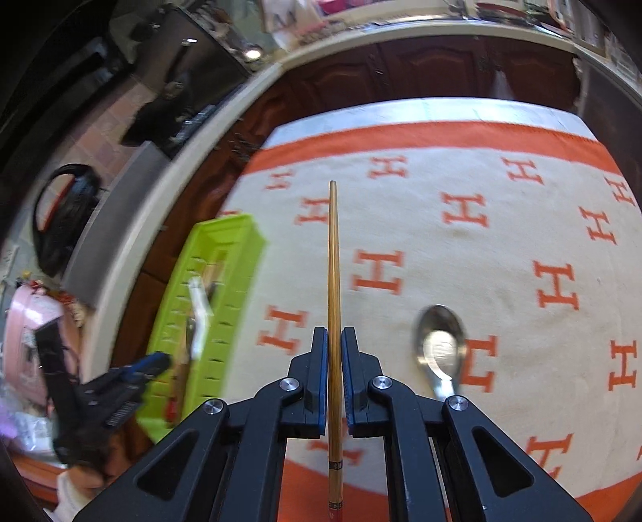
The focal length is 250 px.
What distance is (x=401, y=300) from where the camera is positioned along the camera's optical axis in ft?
0.675

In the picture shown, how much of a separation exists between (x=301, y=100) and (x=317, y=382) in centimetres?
100.8

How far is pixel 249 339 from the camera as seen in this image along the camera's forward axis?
248 mm

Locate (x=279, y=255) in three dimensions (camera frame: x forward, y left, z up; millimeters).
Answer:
(287, 63, 24)

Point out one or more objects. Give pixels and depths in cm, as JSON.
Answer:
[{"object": "cloth", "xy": [500, 240], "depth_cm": 19.0}]

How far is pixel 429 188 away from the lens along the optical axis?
0.809 ft

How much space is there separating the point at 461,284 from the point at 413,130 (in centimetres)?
25.1

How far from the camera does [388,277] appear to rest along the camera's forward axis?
0.722 feet

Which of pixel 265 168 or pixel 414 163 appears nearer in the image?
pixel 414 163

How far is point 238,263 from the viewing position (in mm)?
256

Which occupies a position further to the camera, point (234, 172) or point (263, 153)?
point (234, 172)

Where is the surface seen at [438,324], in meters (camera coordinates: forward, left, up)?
(0.176, -0.082, -0.038)

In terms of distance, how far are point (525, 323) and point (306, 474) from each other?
0.223m

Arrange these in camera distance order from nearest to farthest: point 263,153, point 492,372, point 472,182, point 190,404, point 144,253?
point 492,372
point 190,404
point 472,182
point 144,253
point 263,153

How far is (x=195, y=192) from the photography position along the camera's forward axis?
0.464 m

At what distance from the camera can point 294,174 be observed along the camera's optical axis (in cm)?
35.6

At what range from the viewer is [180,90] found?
1.463ft

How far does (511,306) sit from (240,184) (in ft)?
1.478
